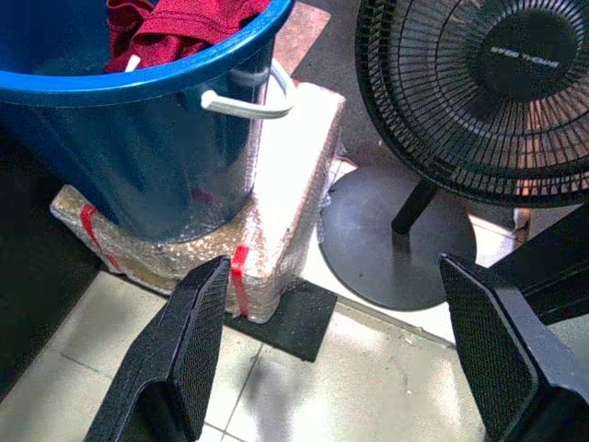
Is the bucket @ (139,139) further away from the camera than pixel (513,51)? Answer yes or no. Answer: No
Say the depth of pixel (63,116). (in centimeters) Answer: 23.8 centimeters, roughly.
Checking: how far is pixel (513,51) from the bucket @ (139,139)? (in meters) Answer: 0.347 meters or so.
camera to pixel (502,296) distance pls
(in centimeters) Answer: About 8.2 centimeters.
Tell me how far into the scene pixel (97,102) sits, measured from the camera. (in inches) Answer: Approximately 8.7 inches.
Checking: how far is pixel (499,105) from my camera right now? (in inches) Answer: I'd estimate 15.4 inches.
